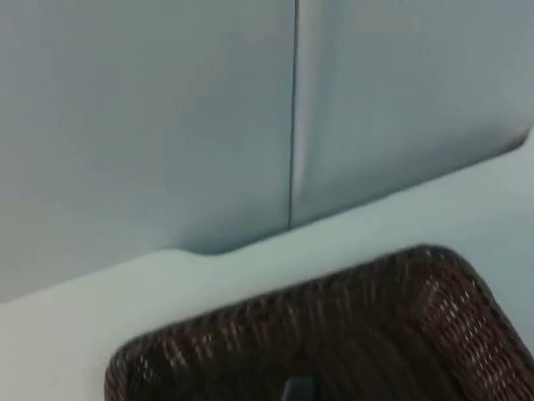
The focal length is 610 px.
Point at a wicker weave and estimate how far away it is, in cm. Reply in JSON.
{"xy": [406, 341], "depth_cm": 50.6}
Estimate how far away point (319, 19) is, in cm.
42.6
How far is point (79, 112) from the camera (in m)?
0.404
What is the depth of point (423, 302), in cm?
50.8
